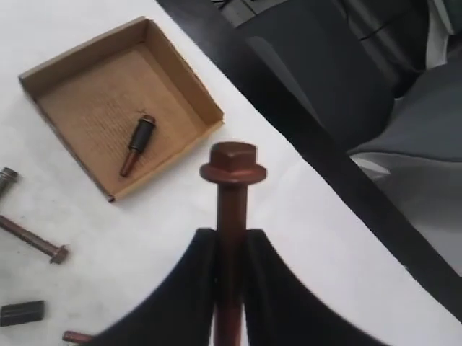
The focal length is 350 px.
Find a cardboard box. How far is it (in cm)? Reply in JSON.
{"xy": [87, 101], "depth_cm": 39.5}
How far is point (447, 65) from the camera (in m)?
0.868
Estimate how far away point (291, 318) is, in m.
0.069
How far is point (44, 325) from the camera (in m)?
0.333
